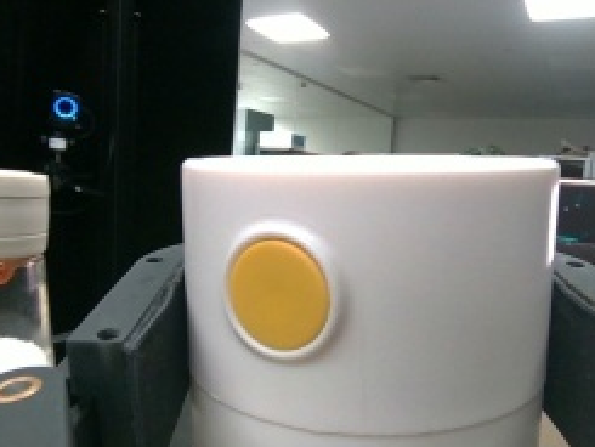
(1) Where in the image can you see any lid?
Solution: (365, 317)
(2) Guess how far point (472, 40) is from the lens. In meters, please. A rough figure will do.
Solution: 4.0 m.
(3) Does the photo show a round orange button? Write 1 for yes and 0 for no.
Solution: 1
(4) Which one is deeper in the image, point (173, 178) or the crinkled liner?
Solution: Not in view.
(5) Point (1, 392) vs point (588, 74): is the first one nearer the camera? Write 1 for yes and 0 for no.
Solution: 1
